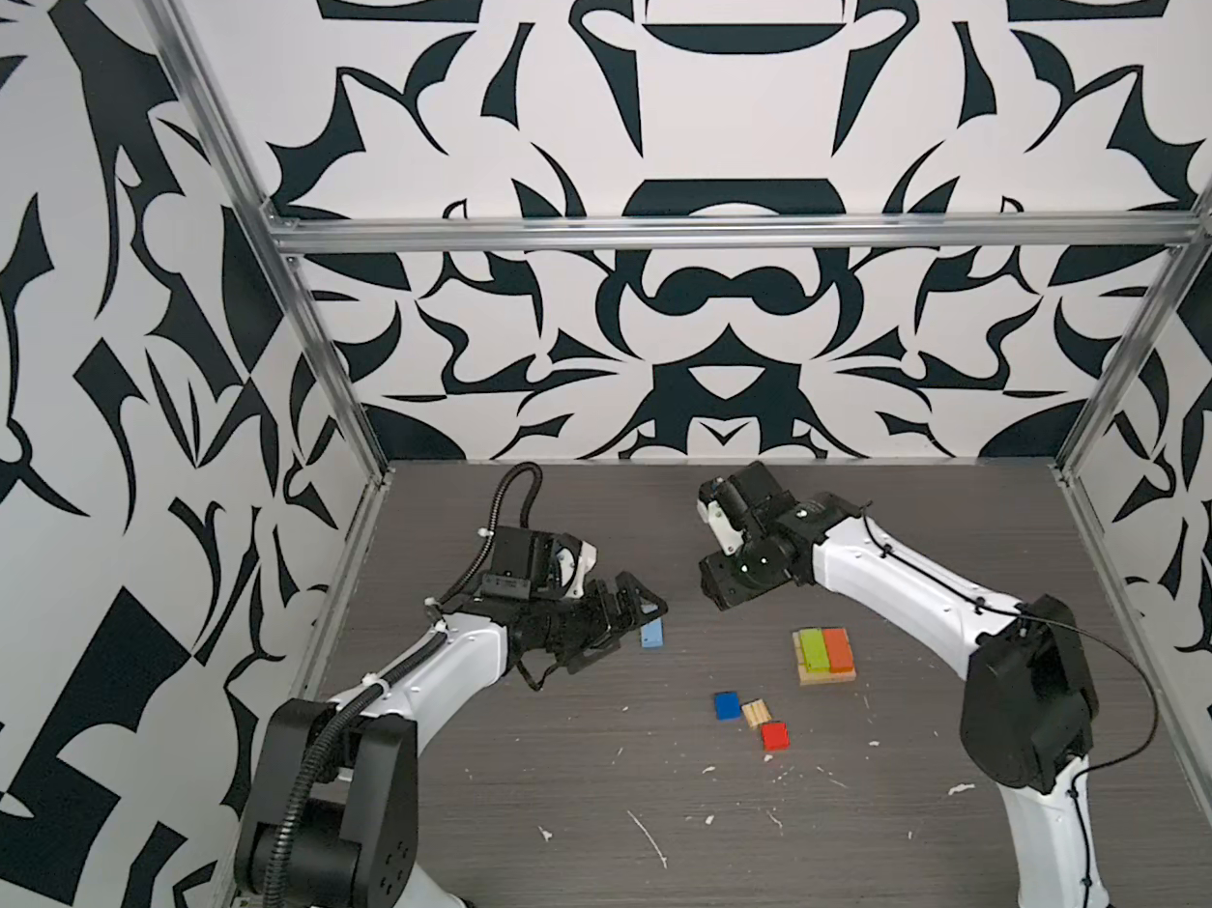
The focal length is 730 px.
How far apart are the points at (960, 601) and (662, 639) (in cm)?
50.7
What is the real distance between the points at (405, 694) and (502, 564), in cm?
23.4
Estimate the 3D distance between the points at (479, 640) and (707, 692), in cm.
42.3
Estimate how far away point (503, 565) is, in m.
0.734
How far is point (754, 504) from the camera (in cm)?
74.2
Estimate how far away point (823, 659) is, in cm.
97.1
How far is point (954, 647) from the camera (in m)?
0.566
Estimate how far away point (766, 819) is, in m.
0.865
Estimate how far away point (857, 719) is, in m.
0.946
